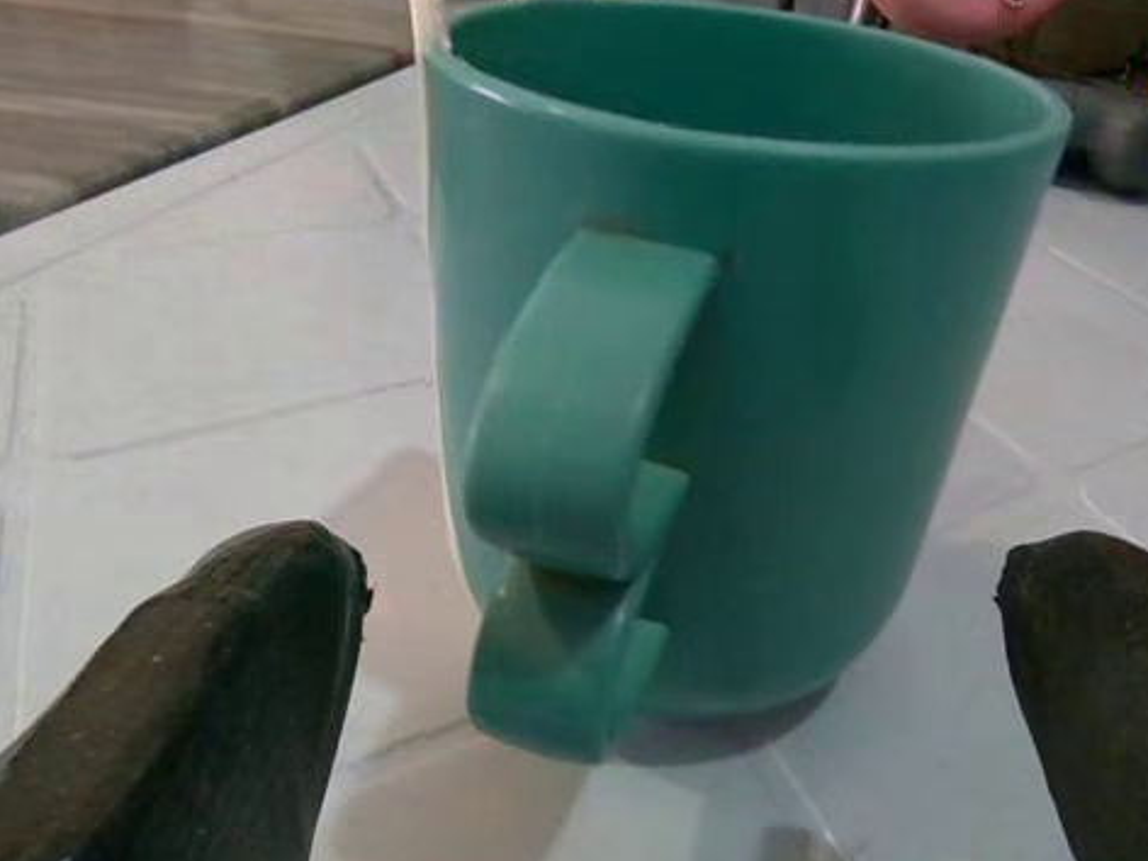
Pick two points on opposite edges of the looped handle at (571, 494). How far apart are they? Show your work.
Physical span ≈ 5.2 cm
Edge pixels: (537, 747), (608, 234)
Span in the image = √((608 − 537)² + (747 − 234)²) = 518 px
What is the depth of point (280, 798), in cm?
7.7
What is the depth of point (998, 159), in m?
0.102
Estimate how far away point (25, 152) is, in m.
0.345
